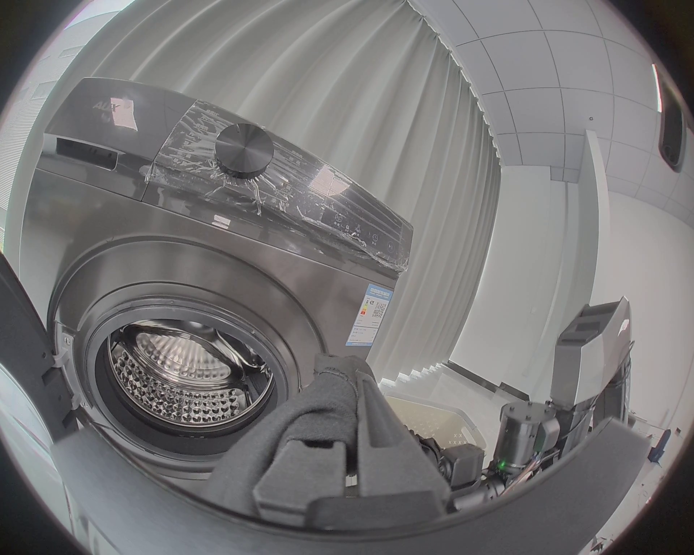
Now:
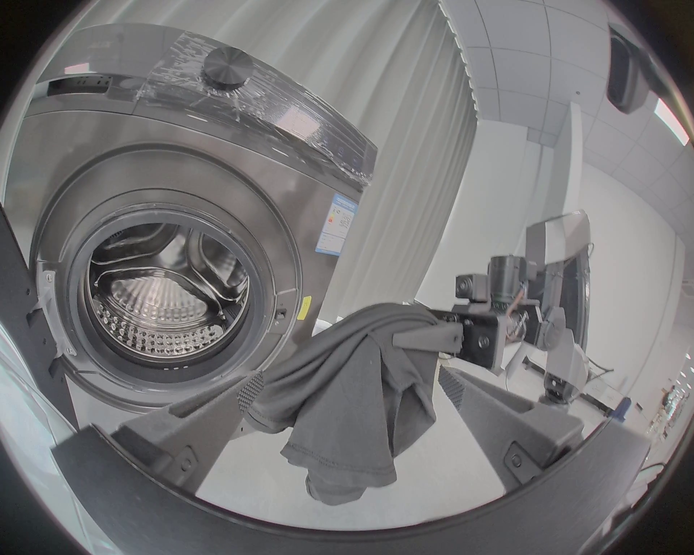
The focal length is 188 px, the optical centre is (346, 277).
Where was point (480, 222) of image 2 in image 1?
[515, 274]
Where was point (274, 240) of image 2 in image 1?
[300, 337]
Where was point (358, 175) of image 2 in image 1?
[394, 262]
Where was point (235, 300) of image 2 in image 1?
[260, 368]
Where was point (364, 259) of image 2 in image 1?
[396, 324]
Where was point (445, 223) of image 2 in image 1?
[479, 278]
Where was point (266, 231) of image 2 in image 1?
[292, 328]
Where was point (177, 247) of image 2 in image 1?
hidden
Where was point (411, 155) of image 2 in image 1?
[441, 215]
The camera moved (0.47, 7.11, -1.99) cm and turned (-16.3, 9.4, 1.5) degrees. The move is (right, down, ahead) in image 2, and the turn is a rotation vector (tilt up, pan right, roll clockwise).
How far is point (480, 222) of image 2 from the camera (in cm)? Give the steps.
In image 1: (515, 274)
Lens distortion: too large to triangulate
Estimated depth ≈ 199.3 cm
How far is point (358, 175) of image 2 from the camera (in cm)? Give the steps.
In image 1: (394, 262)
Lens distortion: too large to triangulate
Estimated depth ≈ 30.9 cm
